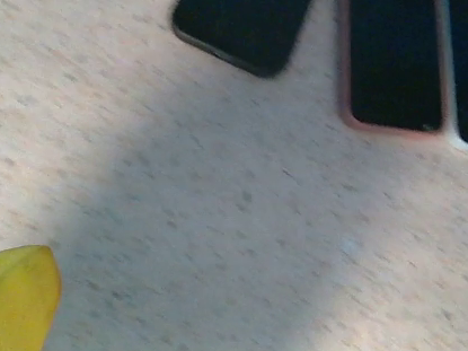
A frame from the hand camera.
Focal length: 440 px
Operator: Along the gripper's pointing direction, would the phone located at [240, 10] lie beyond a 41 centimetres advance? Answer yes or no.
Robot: No.
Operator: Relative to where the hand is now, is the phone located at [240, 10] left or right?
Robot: Left.
